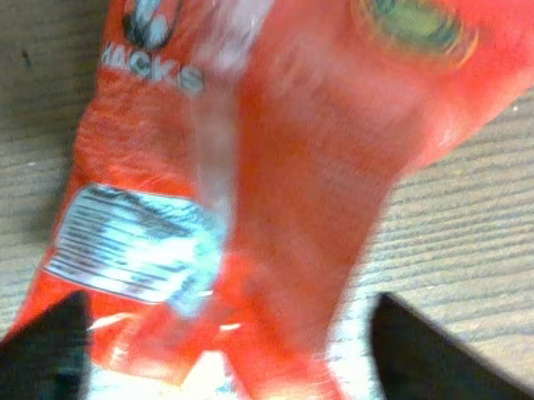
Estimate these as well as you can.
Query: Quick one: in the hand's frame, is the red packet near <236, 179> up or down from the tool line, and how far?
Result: It's 2.4 cm up.
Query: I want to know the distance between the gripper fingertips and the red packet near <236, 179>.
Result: The gap is 3.1 cm.
